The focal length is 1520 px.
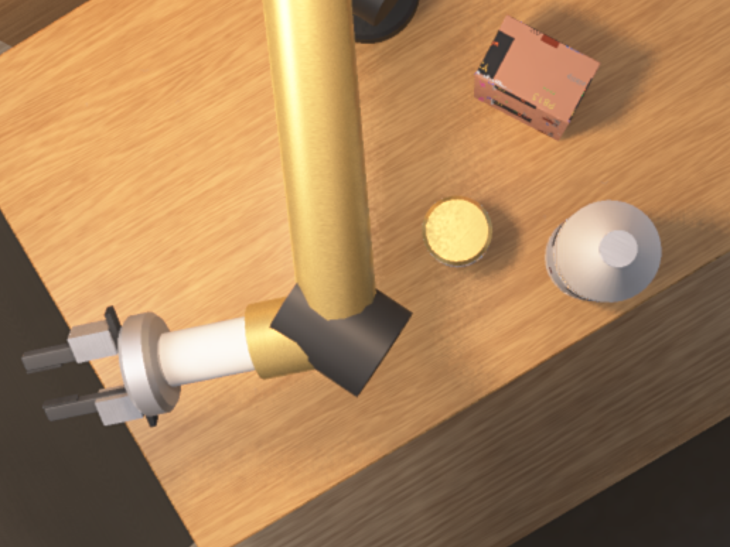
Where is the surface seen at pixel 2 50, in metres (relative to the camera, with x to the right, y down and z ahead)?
(-0.593, -0.365, 2.475)

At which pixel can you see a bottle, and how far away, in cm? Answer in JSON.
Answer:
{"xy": [603, 252], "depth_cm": 122.5}

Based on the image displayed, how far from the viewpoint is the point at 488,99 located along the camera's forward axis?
150.1cm

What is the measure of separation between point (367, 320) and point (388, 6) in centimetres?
37.5

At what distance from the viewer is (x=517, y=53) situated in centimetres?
138.0

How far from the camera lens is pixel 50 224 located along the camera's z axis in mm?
1573

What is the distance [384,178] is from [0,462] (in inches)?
21.03

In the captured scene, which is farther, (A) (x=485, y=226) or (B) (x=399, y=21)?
(B) (x=399, y=21)

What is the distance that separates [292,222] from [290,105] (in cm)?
10.4

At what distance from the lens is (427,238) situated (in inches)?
56.06

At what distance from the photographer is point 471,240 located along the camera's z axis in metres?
1.42

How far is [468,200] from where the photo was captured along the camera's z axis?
1.42 m

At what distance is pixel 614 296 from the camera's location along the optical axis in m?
1.29

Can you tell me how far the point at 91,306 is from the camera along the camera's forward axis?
1.57 meters

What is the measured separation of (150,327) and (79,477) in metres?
0.74

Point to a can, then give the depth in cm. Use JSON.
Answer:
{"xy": [457, 231], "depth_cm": 142.2}

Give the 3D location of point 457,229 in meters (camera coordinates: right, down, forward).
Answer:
(0.087, -0.041, 1.422)

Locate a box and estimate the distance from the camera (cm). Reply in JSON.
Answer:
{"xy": [534, 78], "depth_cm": 137.9}
